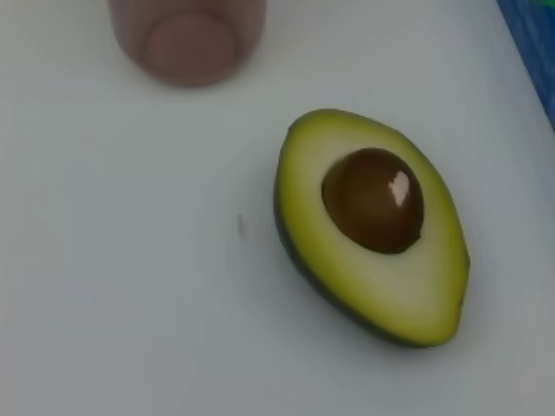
Input: Is point (434, 102) further away from the camera than the halved avocado at (374, 251)?
Output: yes
Input: Point (89, 109) from the halved avocado at (374, 251), distance? Report lengths in cm.
Output: 13.4 cm
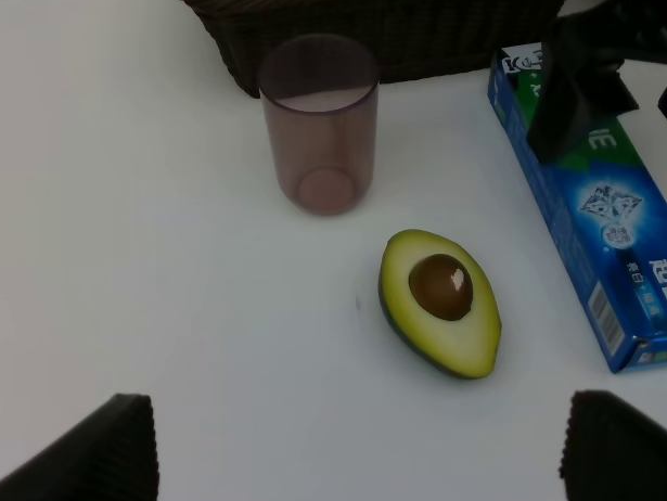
Input: Is the avocado at (441, 304) further away from the camera than point (258, 265)?
Output: no
Input: The avocado at (441, 304) from point (546, 365), distance? Report lengths in cm.
Output: 7.9 cm
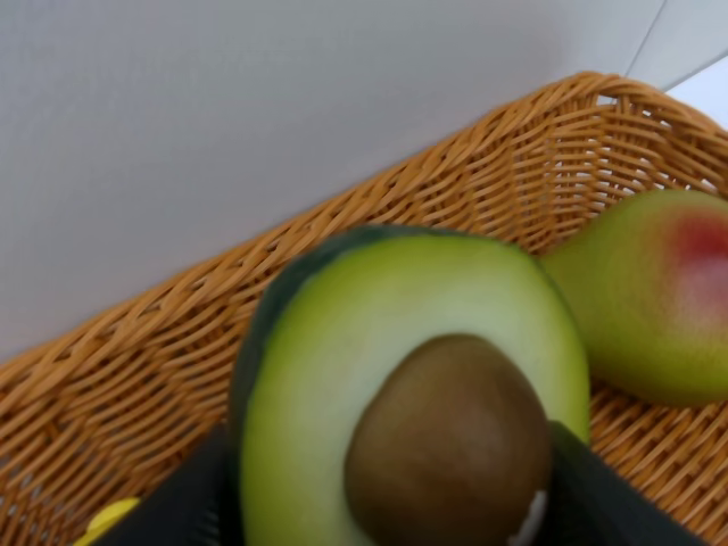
Input: Is point (239, 141) further away from the camera than point (538, 174)?
Output: no
Input: Point (596, 349) from point (176, 104), distance? Report lengths in cm.
Output: 13.8 cm
